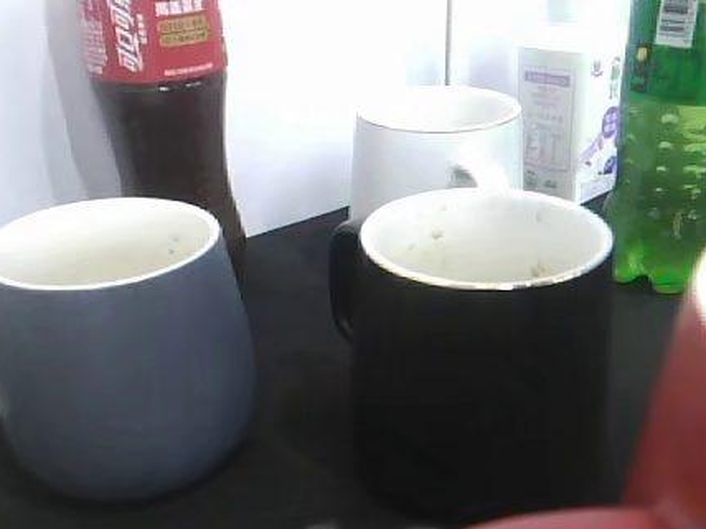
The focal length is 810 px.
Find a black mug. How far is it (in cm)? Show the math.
Position in the image: (485, 355)
Edge pixels: (353, 355), (607, 355)
Size in the image = 607 - 353 = 254 px
Actual size ≈ 8.0 cm
Distance from the camera = focal length × actual size / size in the image = 810 × 8.0 / 254 = 25.5 cm
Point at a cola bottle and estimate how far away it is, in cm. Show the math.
Position in the image: (162, 101)
Edge pixels: (109, 142), (224, 131)
Size in the image = √((224 - 109)² + (142 - 131)²) = 116 px
Actual size ≈ 5.1 cm
Distance from the camera = focal length × actual size / size in the image = 810 × 5.1 / 116 = 35.6 cm
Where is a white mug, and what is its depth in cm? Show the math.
Position in the image: (436, 142)
Edge pixels: (353, 153), (522, 153)
Size in the image = 522 - 353 = 169 px
Actual size ≈ 8.0 cm
Distance from the camera = focal length × actual size / size in the image = 810 × 8.0 / 169 = 38.3 cm
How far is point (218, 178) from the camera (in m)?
0.382
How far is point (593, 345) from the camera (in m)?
0.246
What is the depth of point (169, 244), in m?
0.299
